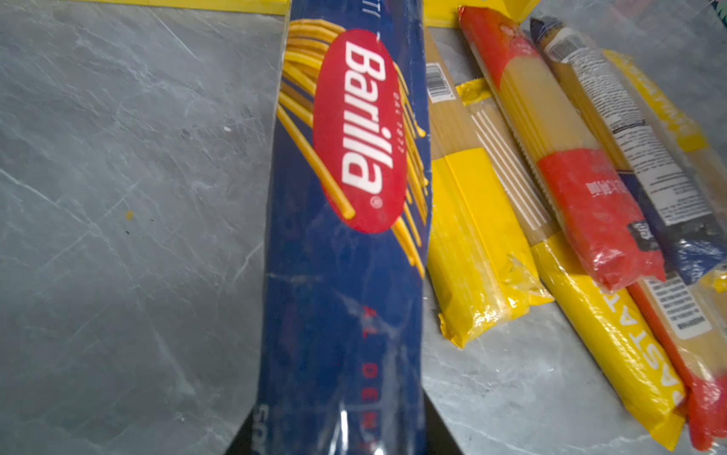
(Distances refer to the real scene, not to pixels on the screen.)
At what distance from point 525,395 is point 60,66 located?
0.42 metres

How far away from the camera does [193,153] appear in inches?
8.19

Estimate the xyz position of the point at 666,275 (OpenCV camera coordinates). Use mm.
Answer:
(249, 36, 255)

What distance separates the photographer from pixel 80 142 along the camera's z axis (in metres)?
0.19

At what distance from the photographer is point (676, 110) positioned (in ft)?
1.08

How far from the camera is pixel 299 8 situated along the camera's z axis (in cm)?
10.8

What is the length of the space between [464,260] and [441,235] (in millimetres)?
23

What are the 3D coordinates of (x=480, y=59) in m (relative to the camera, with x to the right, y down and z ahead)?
(0.117, -0.159, 0.294)

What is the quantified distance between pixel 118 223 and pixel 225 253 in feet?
0.23

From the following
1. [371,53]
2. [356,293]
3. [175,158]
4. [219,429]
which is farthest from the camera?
[175,158]

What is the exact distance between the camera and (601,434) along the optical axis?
23.7 centimetres

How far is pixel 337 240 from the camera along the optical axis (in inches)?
2.86

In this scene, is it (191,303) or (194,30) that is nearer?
(191,303)

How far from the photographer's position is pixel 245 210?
207 mm

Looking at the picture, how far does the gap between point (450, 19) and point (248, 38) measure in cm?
22.4

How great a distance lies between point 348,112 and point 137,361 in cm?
18.4

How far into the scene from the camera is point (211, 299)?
0.603 ft

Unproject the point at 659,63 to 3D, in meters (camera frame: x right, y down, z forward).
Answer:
(0.428, -0.223, 0.443)

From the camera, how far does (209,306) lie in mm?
182

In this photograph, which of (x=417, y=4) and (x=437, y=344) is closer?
(x=417, y=4)

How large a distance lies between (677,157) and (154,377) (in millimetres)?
435

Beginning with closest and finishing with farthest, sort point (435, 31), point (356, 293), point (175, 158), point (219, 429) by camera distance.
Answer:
point (356, 293) → point (219, 429) → point (175, 158) → point (435, 31)

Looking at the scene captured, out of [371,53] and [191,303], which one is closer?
[371,53]
